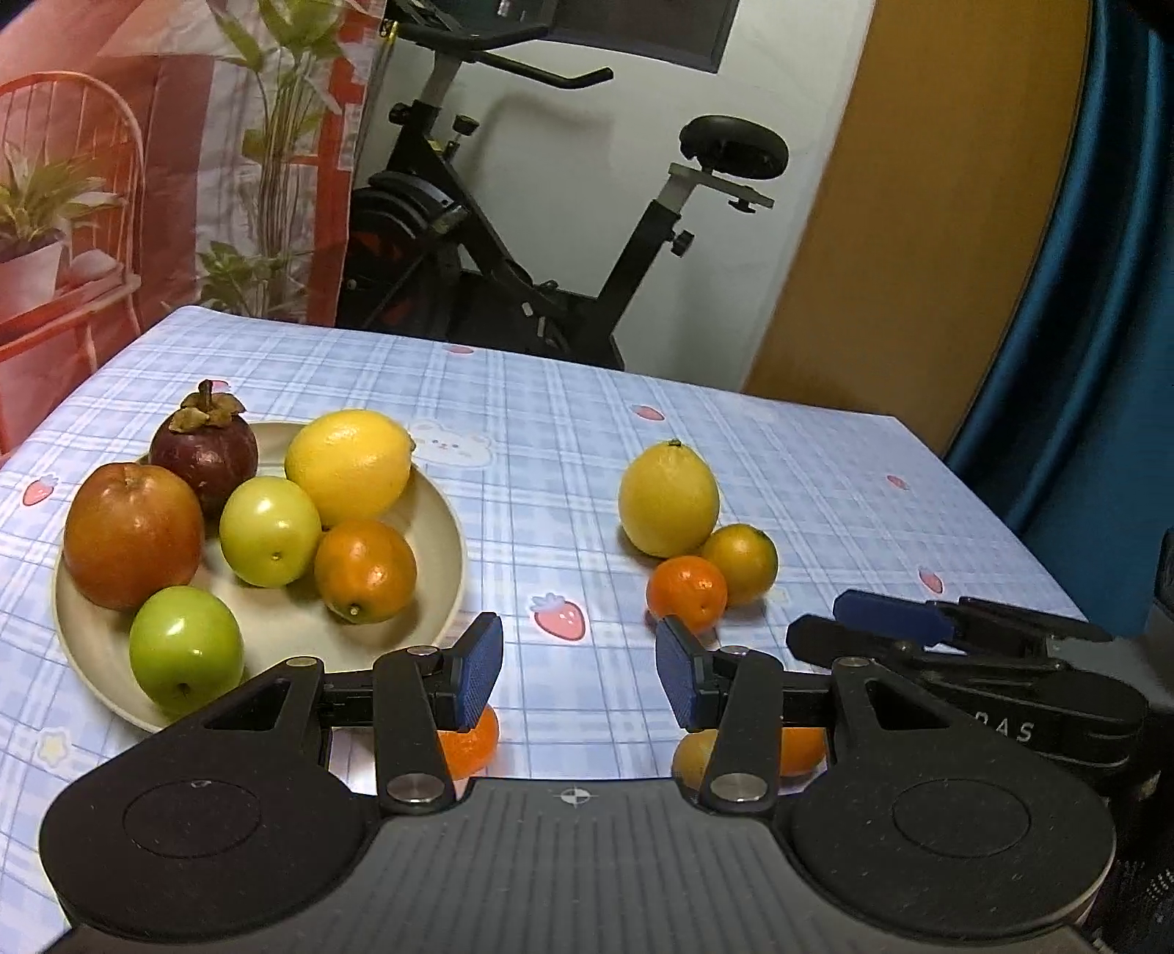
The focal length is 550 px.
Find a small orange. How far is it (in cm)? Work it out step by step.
Position in the image: (687, 588)
Edges: (651, 577), (726, 607)
Span in the image = √((726 − 651)² + (607 − 577)²) = 81 px
Real span ≈ 3.9 cm
Distance from the camera = focal length × real span / span in the image = 550 × 3.9 / 81 = 26.5 cm
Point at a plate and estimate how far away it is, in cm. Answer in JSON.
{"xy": [287, 621], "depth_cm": 20.2}
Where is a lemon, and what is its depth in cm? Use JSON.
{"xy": [348, 459], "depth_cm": 22.8}
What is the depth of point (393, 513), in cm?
26.3
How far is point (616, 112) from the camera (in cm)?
106.9
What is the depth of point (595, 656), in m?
0.239
